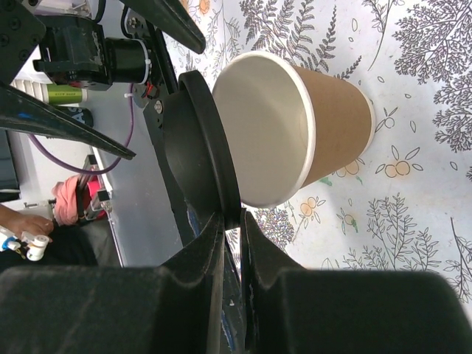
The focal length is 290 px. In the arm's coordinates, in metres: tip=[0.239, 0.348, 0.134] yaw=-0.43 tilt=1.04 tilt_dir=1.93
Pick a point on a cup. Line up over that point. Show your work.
Cup: pixel (317, 116)
Going straight down, the gripper lands at: (263, 209)
Offset right in the picture ≈ 0.026 m
Offset up in the picture ≈ 0.051 m
Picture right, in the arm's axes = (cos(yaw), sin(yaw)) = (cos(-0.43), sin(-0.43)) = (0.909, -0.417)
Picture up, in the arm's axes = (-sin(yaw), cos(yaw)) = (0.417, 0.909)
Move = offset right × picture right + offset up × picture up = 0.026 × (0.909, -0.417) + 0.051 × (0.417, 0.909) = (0.045, 0.036) m
Target = tip + move = (0.239, 0.348) + (0.045, 0.036) = (0.284, 0.384) m
Distance to move = √(0.045² + 0.036²) = 0.058 m
Lined up to begin with (within 0.02 m)? 0.058 ≥ 0.02, so no
